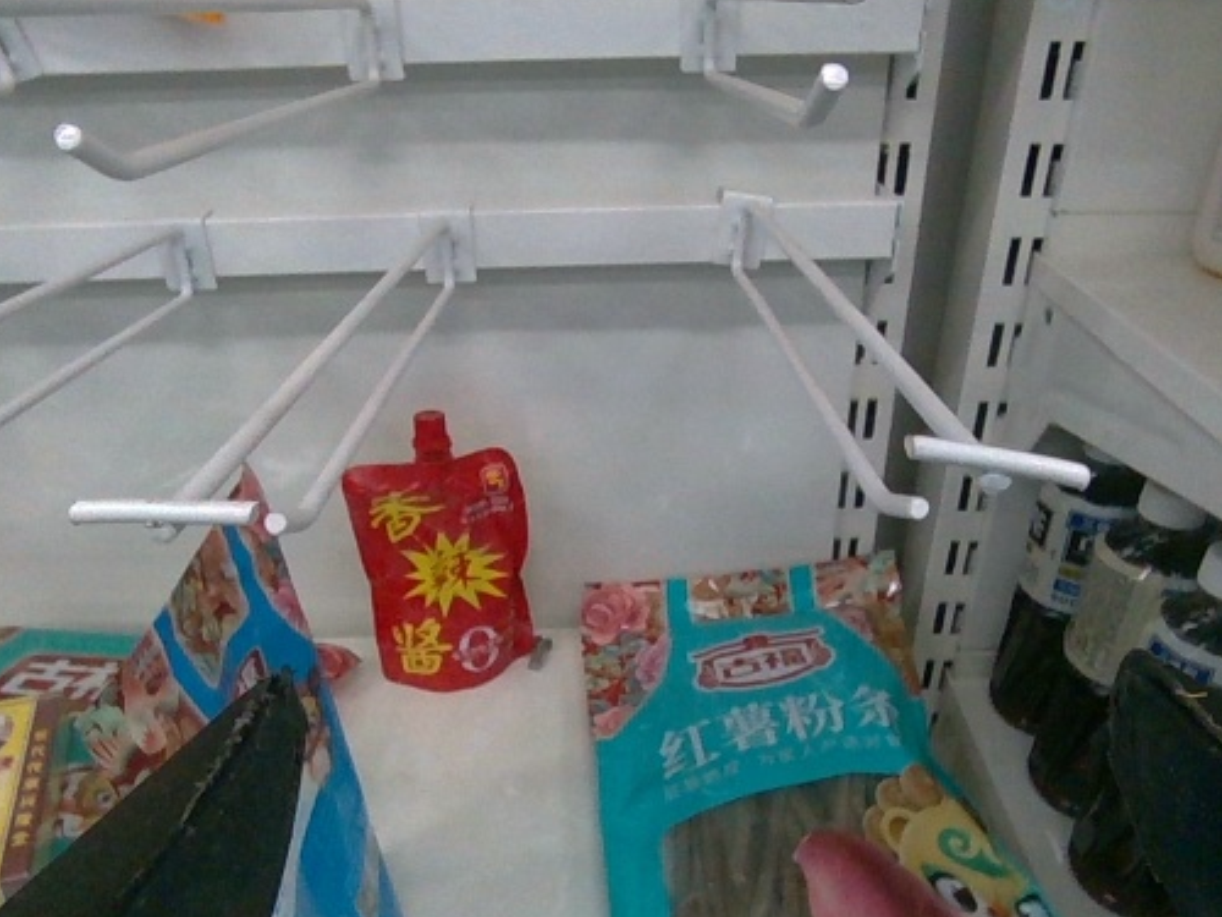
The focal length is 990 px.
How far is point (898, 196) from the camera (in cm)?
52.2
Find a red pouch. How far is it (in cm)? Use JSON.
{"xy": [436, 519], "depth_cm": 54.6}
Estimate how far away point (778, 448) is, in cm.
59.1
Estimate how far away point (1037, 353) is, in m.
0.534
